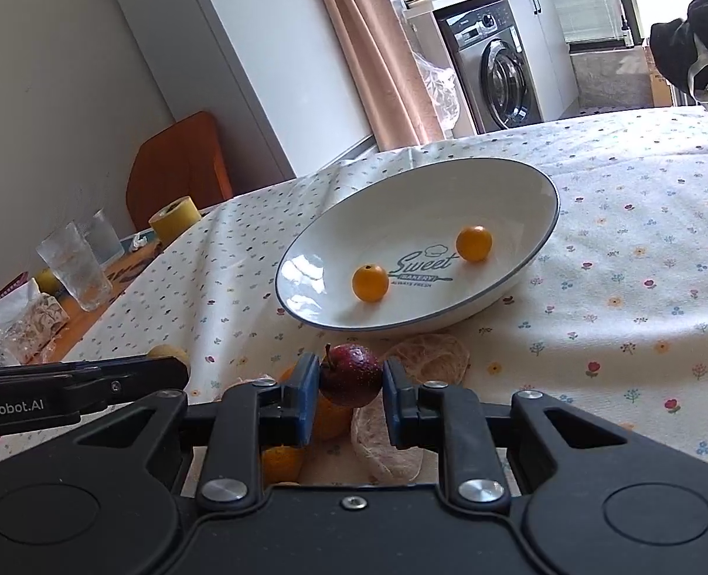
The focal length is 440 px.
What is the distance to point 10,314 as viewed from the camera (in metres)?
0.510

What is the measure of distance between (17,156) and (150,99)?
19.74 inches

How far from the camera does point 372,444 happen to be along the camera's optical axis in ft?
0.619

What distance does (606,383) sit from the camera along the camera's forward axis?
17.6 centimetres

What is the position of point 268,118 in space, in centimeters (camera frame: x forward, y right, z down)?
(103.0, -21.6, -42.5)

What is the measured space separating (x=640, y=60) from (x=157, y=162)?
2566 millimetres

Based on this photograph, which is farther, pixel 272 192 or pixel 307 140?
pixel 307 140

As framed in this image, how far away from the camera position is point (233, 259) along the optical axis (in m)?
0.467

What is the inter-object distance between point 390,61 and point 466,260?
111.8 cm

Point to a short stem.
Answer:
(327,349)

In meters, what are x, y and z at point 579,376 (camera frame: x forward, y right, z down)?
(0.186, 0.107, 0.043)

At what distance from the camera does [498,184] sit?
315 millimetres

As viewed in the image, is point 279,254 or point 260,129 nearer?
point 279,254

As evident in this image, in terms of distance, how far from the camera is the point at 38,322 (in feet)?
1.715

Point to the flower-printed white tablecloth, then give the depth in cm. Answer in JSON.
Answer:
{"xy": [663, 282], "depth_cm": 20.1}

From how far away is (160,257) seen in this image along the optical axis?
1.827 feet

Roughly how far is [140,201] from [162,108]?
0.344 metres

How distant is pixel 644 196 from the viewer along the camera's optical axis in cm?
26.4

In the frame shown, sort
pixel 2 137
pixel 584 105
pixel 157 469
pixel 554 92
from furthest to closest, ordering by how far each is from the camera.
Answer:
pixel 584 105 → pixel 554 92 → pixel 2 137 → pixel 157 469
